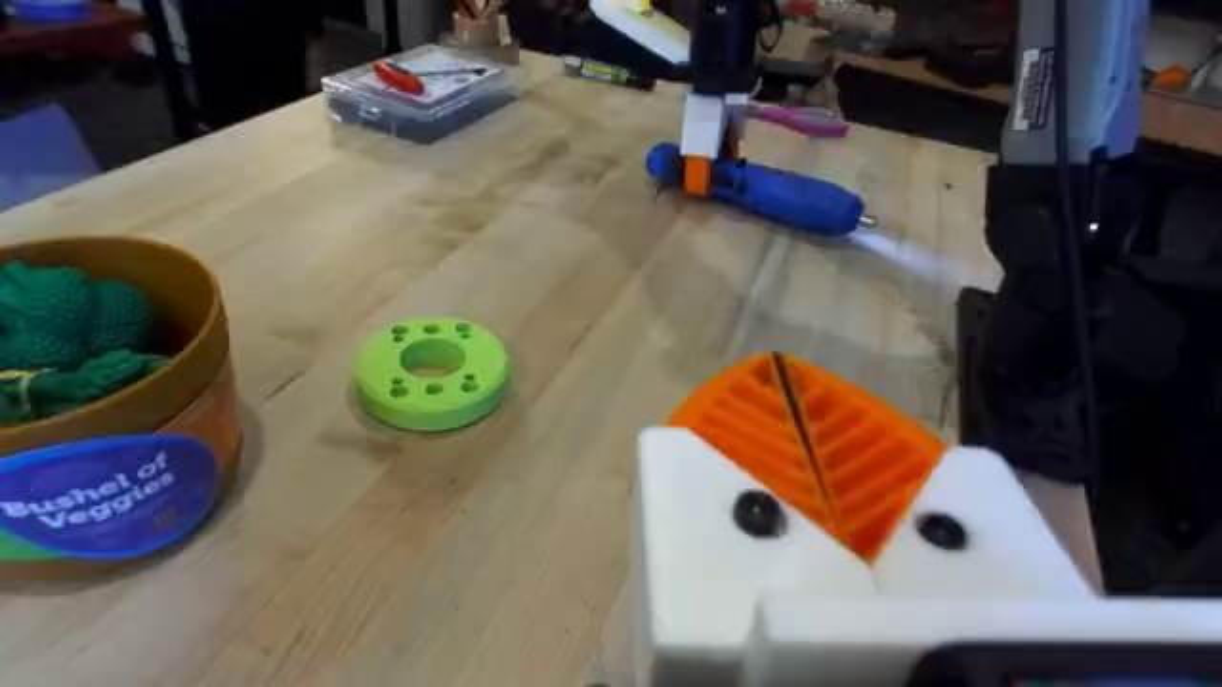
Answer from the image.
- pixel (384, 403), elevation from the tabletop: 19mm
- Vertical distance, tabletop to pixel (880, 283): 0mm
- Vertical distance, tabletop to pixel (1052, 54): 204mm
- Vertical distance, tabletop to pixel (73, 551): 27mm
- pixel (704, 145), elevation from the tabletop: 59mm
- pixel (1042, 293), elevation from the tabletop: 86mm
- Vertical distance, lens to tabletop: 280mm
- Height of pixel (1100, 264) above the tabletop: 106mm
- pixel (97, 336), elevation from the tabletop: 75mm
